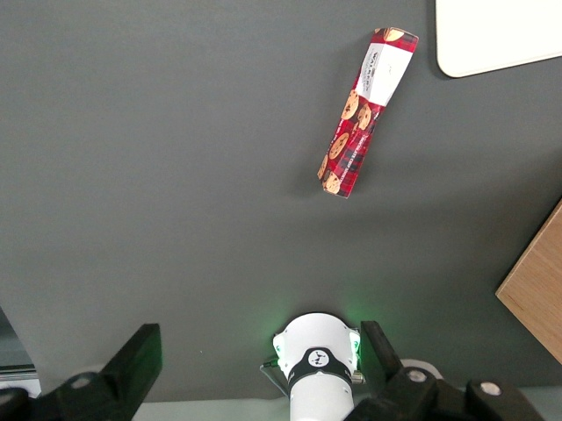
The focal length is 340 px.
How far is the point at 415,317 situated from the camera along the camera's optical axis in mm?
717

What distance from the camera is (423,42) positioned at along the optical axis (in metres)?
0.504

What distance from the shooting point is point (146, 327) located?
0.464 ft

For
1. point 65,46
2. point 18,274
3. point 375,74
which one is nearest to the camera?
point 375,74

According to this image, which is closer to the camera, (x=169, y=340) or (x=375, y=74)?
(x=375, y=74)

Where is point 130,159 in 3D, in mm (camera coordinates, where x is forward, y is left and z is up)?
(590, 266, 97)

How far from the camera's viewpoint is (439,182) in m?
0.593

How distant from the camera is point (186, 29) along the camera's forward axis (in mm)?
505

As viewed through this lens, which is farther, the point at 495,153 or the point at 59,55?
the point at 495,153

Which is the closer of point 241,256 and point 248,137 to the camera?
point 248,137

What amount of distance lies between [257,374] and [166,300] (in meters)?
0.282

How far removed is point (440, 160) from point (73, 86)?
0.615m

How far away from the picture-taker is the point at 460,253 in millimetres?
650

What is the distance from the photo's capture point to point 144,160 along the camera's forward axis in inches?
23.23

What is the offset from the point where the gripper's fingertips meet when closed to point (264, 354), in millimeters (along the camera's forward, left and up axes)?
(608, 30, -265)

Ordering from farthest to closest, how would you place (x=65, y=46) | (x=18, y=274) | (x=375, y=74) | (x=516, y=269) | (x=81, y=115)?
(x=18, y=274) > (x=516, y=269) > (x=81, y=115) > (x=65, y=46) > (x=375, y=74)

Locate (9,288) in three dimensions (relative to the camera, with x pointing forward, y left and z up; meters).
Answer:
(0.714, 0.578, -0.156)

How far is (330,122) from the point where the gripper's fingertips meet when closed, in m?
0.451

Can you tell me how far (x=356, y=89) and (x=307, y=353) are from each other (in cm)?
47.0

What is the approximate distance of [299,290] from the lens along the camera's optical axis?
0.696 meters

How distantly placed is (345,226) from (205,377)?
1.658 ft

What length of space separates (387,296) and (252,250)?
292mm

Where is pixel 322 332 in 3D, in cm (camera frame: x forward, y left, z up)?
(67.3, -7.8, -23.3)

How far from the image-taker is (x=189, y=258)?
670mm

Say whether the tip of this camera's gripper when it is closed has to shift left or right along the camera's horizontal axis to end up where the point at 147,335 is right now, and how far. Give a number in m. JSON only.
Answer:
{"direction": "left", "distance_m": 0.041}

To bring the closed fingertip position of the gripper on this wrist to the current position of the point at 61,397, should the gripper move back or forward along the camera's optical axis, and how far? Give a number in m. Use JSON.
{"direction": "back", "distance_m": 0.066}

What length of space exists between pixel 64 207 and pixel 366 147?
0.553 meters
